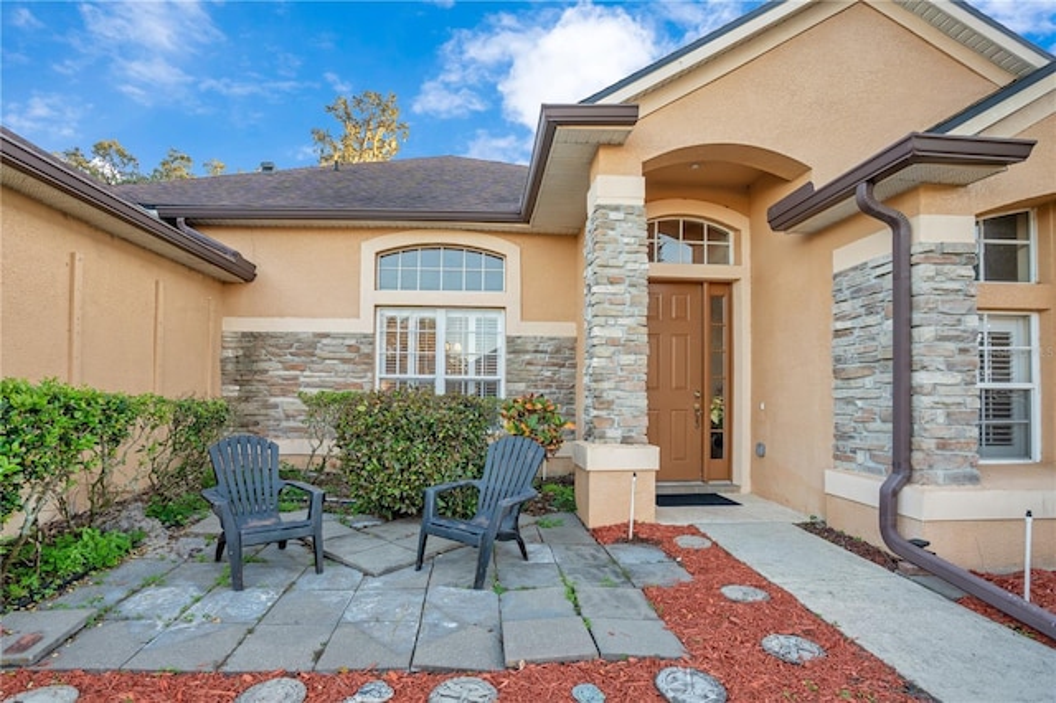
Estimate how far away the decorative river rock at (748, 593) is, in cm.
312.7
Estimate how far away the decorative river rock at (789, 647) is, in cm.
246.9
